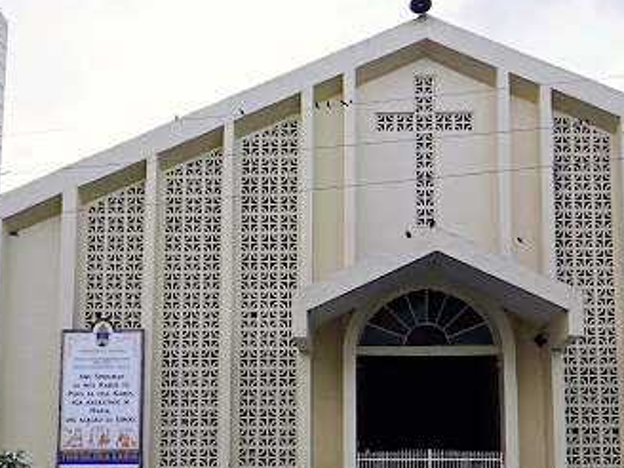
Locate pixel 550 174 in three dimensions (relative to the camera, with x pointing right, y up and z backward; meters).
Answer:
(3.80, 0.95, -17.62)

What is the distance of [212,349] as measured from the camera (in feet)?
56.5

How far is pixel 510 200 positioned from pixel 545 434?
3725mm

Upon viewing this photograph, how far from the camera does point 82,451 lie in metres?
16.7

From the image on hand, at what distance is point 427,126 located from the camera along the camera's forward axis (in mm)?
18166

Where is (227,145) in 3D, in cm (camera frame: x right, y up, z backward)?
(-134, 140, -1768)

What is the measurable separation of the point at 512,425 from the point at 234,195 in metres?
5.63

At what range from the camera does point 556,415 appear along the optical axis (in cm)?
1655

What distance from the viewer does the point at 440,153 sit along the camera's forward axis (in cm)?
1798

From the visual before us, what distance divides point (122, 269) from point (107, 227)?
73 cm

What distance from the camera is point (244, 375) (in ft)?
56.5

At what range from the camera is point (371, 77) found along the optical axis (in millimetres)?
18347

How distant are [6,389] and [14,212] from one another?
273 cm

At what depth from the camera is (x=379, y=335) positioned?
690 inches

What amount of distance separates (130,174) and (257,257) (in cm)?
243

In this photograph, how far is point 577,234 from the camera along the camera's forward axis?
57.9 feet

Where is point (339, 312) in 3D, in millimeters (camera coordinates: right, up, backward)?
(414, -1184, -16628)

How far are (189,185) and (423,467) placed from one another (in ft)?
18.9
